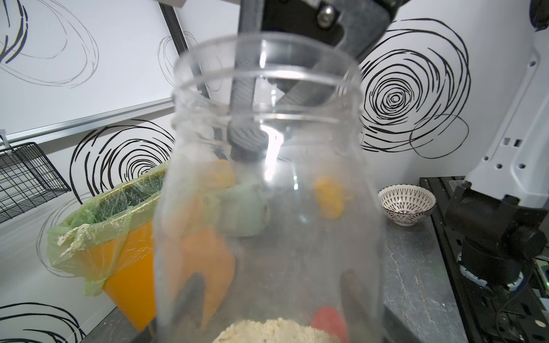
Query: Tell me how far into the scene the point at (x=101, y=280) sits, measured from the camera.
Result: About 300 millimetres.
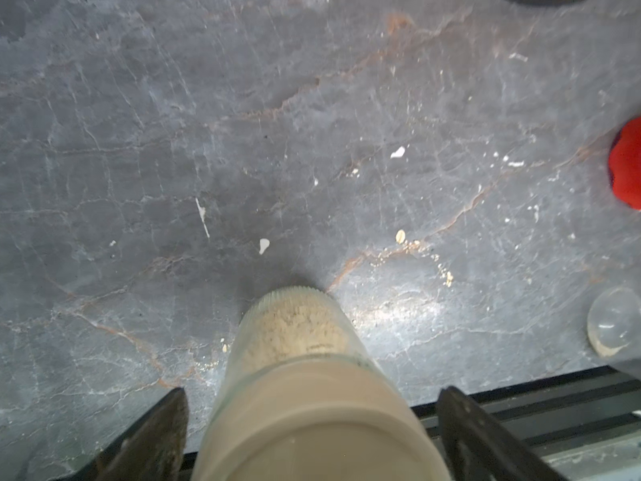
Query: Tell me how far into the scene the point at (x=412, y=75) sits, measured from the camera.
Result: About 197 millimetres.
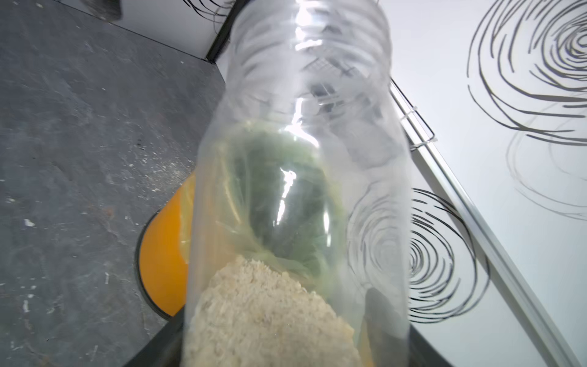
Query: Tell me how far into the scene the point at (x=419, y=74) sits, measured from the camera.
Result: About 463 millimetres.
